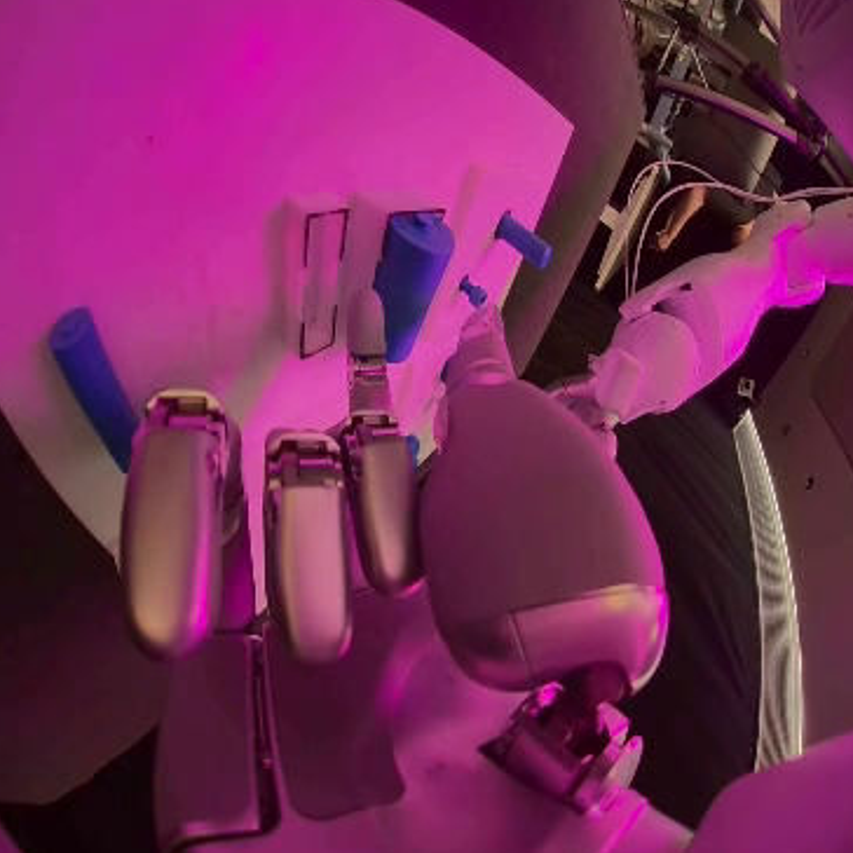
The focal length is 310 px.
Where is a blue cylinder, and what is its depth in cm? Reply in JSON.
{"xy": [418, 247], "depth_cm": 12.4}
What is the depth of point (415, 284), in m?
0.14
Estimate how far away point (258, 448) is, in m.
0.16
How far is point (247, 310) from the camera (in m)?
0.11
